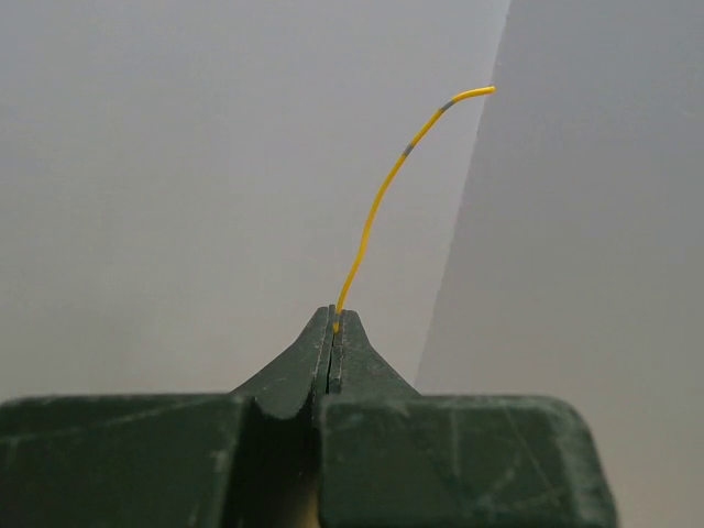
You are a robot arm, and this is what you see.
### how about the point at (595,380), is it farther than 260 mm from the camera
yes

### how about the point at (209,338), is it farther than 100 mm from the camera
yes

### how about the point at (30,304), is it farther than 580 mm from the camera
no

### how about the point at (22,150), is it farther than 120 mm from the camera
yes

